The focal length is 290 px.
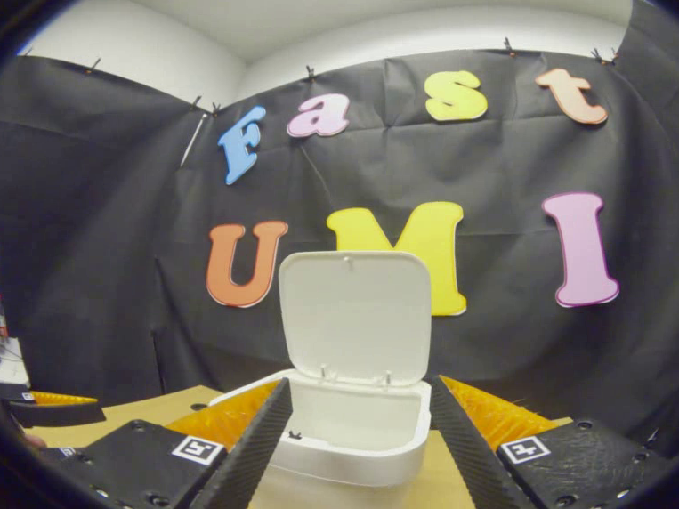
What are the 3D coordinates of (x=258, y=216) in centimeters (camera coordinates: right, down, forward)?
(-26.2, -13.8, 87.8)

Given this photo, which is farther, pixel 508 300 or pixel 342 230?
pixel 342 230

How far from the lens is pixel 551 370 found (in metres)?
0.459

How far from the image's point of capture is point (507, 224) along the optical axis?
0.573m

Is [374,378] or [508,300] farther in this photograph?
[508,300]

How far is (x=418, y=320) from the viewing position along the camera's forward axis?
1.059 ft

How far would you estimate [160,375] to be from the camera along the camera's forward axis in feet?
2.969

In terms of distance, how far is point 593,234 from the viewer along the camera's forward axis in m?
0.446

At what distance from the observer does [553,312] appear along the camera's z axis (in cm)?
47.6

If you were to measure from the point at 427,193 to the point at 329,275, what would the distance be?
43.8 cm

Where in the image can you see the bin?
(342, 497)

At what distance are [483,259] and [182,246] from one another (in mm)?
998

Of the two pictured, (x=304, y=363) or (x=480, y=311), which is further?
(x=480, y=311)

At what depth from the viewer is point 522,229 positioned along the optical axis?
55.3 cm

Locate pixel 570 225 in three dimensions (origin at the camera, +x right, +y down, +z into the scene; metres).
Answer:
(0.521, -0.079, 0.480)

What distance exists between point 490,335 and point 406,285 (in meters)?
0.366

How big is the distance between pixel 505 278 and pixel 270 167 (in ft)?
2.675

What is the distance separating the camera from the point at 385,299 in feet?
1.112
